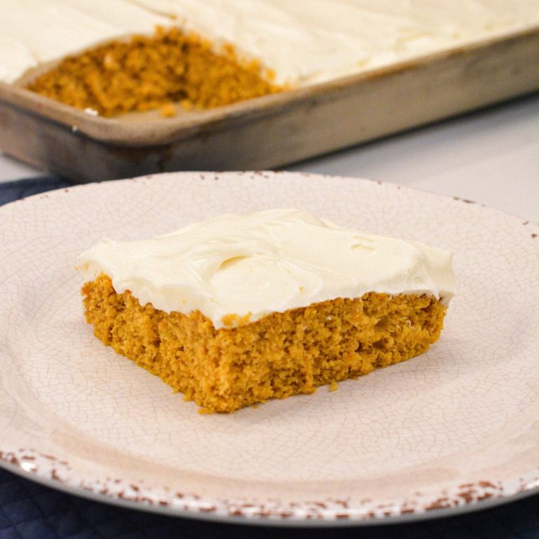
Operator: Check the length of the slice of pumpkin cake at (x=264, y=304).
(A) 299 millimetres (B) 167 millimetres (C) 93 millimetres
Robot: C
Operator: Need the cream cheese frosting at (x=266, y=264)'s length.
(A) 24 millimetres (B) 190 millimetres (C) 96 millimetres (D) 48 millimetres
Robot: C
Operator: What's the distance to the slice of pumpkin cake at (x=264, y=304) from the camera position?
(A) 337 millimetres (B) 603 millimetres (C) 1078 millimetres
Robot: A
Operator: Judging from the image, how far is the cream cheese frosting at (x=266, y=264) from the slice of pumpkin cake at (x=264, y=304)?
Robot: 17 millimetres
